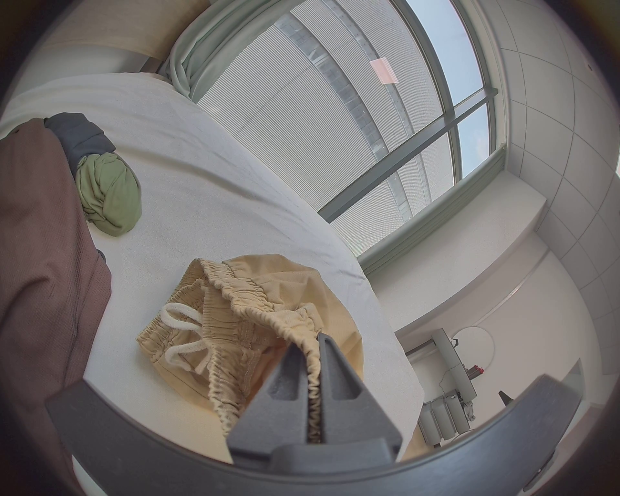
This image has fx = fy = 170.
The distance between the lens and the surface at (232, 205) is 0.399 meters.
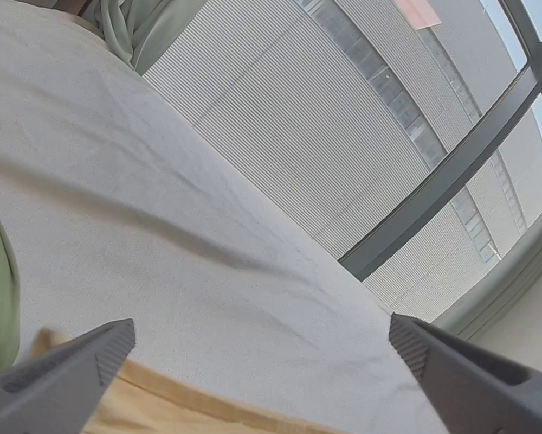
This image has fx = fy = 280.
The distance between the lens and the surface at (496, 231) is 1.425 meters.
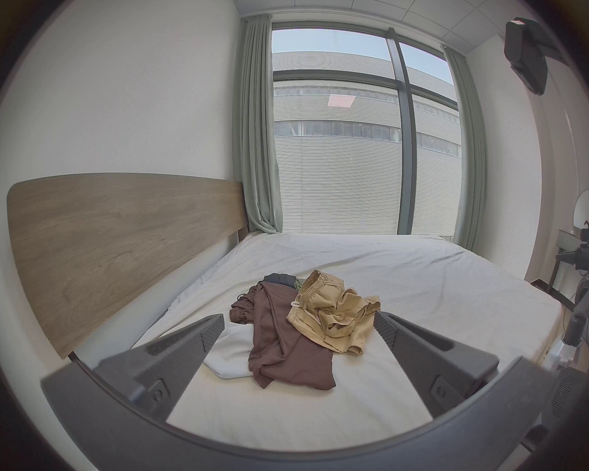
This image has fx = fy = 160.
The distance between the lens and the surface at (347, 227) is 1.594 meters.
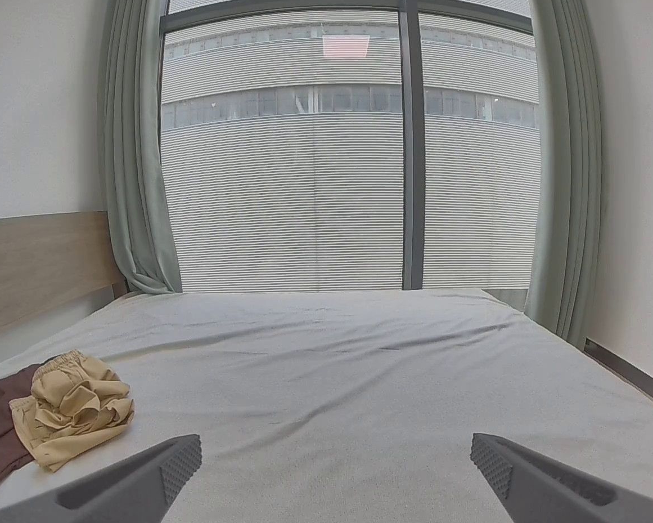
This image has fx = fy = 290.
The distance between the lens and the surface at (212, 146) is 1.491 meters.
